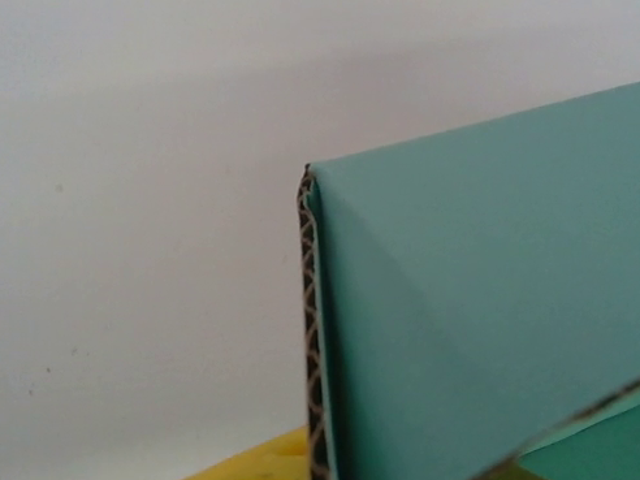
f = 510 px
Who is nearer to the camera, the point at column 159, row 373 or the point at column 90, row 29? The point at column 159, row 373.
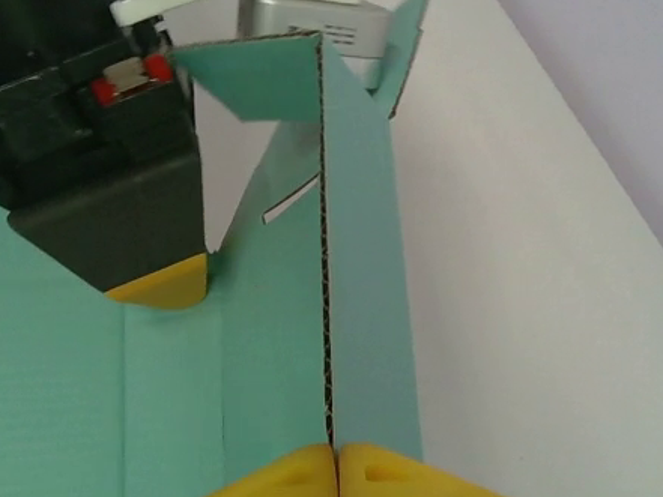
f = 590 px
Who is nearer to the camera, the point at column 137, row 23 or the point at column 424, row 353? The point at column 137, row 23.
